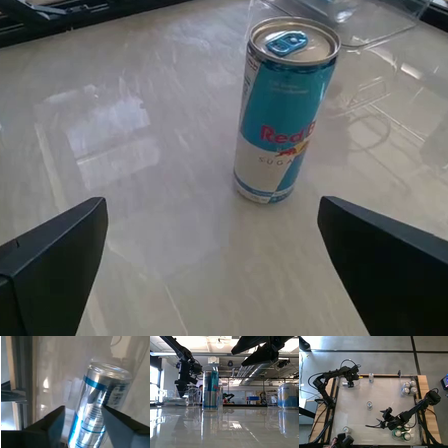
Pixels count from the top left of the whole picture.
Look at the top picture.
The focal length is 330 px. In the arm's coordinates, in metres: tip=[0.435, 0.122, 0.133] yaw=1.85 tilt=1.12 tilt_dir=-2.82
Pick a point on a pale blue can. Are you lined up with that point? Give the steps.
Pale blue can: pixel (281, 114)
Going straight down, the gripper lands at: (216, 332)
Gap right in the picture ≈ 0.044 m
Gap up in the picture ≈ 0.093 m
Picture right, in the arm's axes = (cos(yaw), sin(yaw)) = (cos(1.85), sin(1.85)) = (-0.276, 0.961)
Picture up, in the arm's axes = (-sin(yaw), cos(yaw)) = (-0.961, -0.276)
Move = gap right * picture right + gap up * picture up = 0.044 * (-0.276, 0.961) + 0.093 * (-0.961, -0.276) = (-0.102, 0.017) m
New position = tip + move = (0.435, 0.122) + (-0.102, 0.017) = (0.333, 0.139) m
Distance to move = sqrt((-0.102)^2 + 0.017^2) = 0.103 m
Lined up (within 0.02 m)? 0.103 >= 0.02, so no
